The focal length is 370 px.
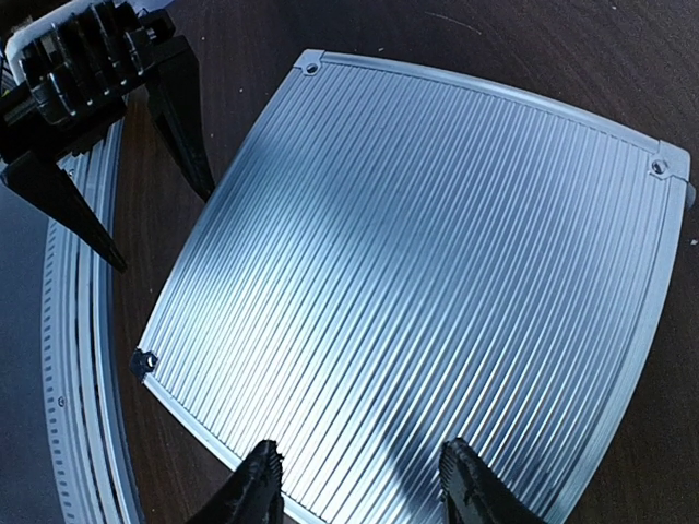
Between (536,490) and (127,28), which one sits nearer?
(127,28)

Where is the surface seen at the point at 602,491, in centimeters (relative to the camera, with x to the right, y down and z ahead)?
(12.5, 11.7, 13.2)

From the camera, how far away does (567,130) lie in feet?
0.410

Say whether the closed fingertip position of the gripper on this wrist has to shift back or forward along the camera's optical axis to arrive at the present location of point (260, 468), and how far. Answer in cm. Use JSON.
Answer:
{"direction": "back", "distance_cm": 1.8}

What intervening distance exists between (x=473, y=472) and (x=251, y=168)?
0.513 feet

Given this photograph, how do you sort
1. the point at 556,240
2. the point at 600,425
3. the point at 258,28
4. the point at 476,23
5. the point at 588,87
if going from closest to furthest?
the point at 600,425 < the point at 556,240 < the point at 588,87 < the point at 476,23 < the point at 258,28

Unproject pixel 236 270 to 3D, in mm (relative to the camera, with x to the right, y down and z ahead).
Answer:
(-52, 5, 158)

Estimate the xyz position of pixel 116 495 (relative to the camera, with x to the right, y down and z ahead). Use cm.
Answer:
(-20.0, 19.8, 22.2)

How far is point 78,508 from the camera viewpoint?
0.755 feet

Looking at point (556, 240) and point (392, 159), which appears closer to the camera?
point (556, 240)

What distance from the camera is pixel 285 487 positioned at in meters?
0.124

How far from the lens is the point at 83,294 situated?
0.962 ft

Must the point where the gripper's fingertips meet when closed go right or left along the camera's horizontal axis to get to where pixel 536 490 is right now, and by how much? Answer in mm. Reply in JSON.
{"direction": "right", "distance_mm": 58}

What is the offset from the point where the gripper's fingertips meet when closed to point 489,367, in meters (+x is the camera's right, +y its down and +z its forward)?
(0.043, -0.019, 0.021)

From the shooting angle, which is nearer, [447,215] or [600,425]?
[600,425]

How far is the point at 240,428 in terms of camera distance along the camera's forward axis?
137 mm

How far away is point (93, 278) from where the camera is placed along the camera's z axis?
11.55 inches

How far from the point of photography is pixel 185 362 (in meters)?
0.155

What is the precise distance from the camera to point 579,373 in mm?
102

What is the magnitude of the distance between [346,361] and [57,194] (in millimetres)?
142

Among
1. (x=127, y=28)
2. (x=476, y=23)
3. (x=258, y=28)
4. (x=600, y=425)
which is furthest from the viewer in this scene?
(x=258, y=28)

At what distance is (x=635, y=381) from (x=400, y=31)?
275mm

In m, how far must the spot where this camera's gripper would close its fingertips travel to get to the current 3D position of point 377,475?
0.031

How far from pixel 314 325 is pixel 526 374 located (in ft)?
0.259

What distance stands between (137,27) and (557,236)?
14.4 cm

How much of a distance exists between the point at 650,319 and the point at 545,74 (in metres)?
0.178

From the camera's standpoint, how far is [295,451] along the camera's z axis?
0.127m
